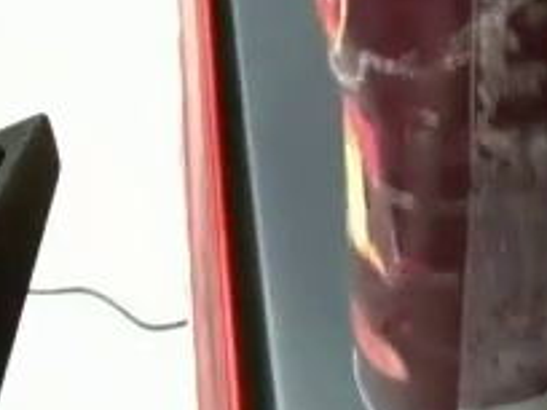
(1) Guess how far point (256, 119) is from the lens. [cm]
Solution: 30.4 cm from the camera.
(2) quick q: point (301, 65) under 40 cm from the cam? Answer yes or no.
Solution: Yes
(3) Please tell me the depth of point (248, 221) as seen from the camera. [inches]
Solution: The depth is 11.2 in.
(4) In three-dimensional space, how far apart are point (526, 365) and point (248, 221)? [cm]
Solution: Straight line: 13.0 cm.
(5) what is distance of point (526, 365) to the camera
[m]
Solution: 0.171 m from the camera.
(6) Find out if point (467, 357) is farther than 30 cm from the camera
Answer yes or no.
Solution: No
